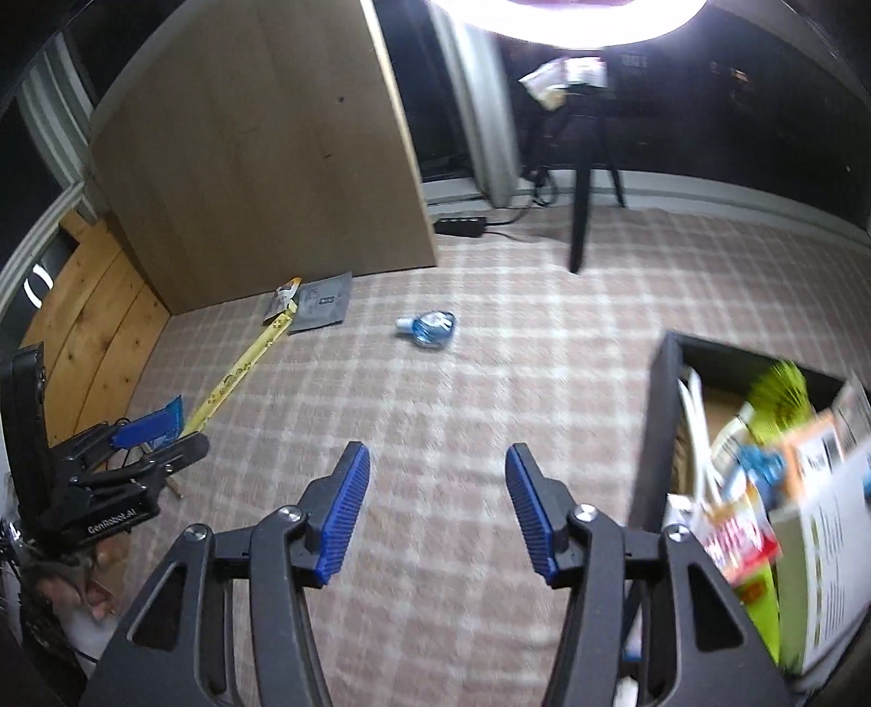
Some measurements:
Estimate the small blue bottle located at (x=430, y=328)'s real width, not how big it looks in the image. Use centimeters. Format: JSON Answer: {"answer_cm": 3.2}
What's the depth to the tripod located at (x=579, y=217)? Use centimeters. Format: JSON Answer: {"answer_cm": 27.2}
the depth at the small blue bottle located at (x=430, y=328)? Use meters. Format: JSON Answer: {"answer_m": 0.291}
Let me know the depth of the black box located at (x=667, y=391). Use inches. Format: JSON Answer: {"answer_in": 6.9}
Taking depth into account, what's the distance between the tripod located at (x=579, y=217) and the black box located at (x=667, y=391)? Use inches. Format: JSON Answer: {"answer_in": 7.1}
